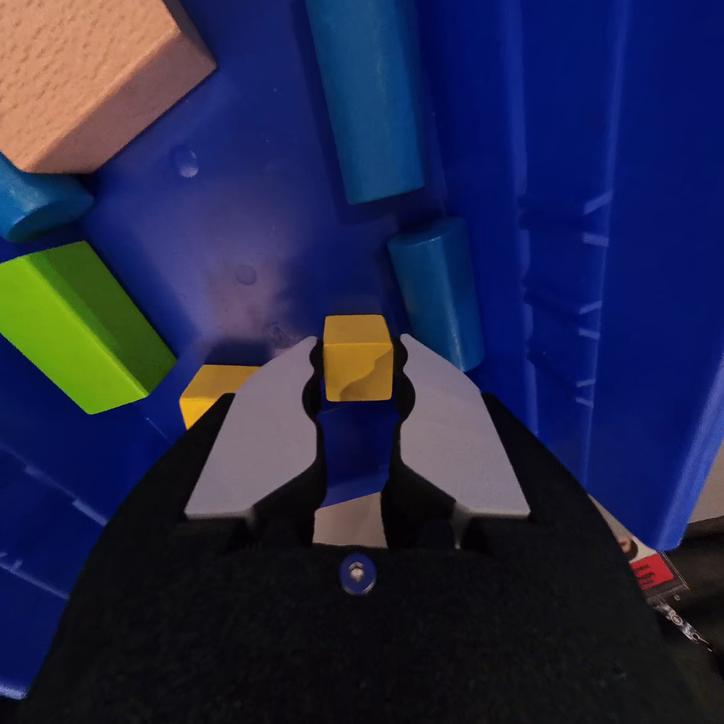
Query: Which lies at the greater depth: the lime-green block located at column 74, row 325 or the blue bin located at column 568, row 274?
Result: lime-green block
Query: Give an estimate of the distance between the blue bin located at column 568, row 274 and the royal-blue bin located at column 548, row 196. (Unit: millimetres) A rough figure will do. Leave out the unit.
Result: 19
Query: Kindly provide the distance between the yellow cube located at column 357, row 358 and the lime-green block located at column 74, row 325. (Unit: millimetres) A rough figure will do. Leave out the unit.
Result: 104
